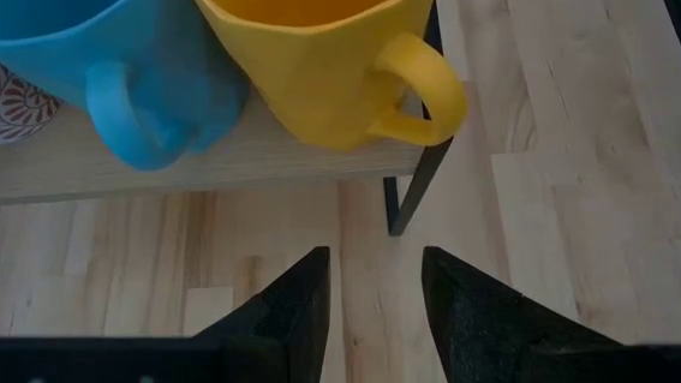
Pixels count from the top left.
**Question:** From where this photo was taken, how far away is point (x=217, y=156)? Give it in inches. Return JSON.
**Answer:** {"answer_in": 8.3}

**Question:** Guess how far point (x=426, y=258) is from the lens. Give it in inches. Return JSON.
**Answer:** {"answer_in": 4.0}

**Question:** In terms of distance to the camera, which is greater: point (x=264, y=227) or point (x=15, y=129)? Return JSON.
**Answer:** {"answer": "point (x=264, y=227)"}

